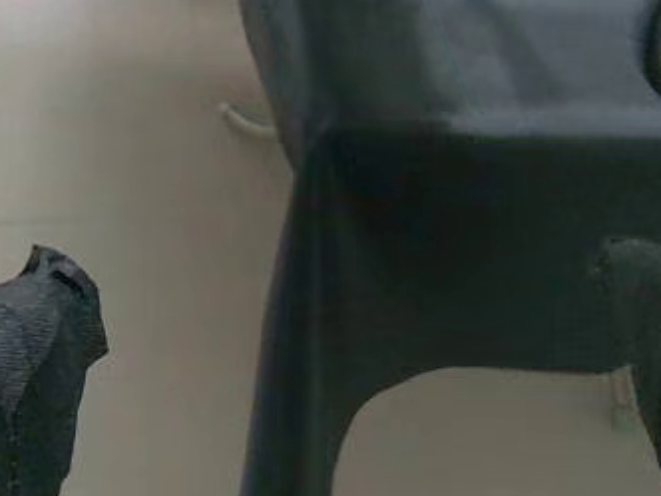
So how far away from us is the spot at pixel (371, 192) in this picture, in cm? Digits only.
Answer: 27.0
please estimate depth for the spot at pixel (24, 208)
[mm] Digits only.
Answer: 941
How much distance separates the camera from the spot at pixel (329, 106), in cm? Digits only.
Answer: 26.2
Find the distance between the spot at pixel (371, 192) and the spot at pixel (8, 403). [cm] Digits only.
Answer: 20.4
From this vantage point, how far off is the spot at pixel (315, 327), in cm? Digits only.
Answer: 28.7
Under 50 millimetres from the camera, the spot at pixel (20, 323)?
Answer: no
